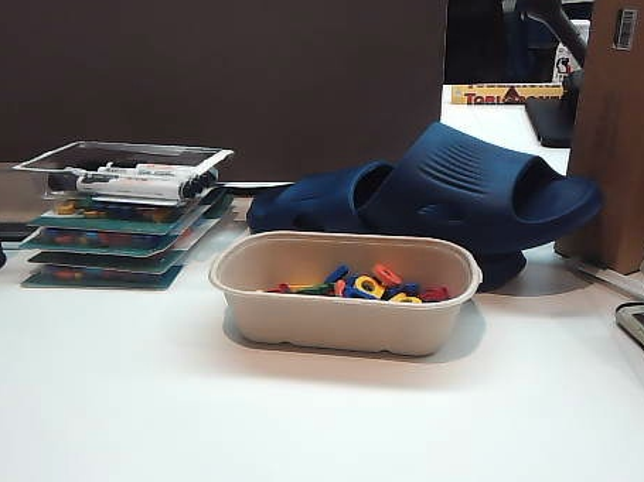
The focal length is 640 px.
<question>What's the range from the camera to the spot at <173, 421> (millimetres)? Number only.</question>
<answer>382</answer>
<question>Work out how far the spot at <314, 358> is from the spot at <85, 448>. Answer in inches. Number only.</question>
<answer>6.1</answer>
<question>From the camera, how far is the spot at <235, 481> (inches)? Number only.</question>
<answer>13.2</answer>
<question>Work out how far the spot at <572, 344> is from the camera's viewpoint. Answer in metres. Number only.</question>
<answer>0.451</answer>
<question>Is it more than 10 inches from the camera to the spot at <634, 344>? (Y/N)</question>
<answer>Y</answer>
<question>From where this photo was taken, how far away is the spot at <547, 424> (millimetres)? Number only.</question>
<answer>372</answer>
